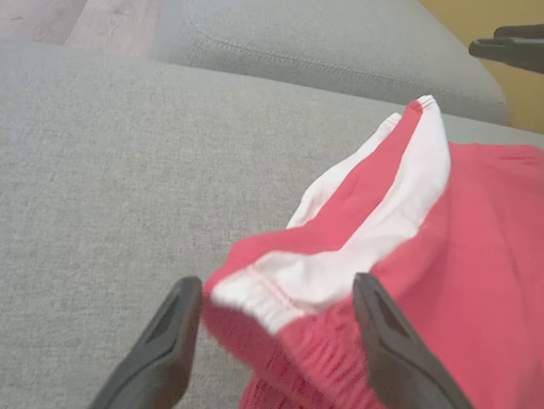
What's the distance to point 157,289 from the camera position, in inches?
roughly 6.9 in
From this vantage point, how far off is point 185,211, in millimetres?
roughly 215 mm
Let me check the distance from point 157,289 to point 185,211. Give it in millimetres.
roughly 53 mm
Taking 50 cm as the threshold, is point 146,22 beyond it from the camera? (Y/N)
Y
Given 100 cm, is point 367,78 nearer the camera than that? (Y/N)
Y
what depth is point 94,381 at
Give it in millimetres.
roughly 141 mm
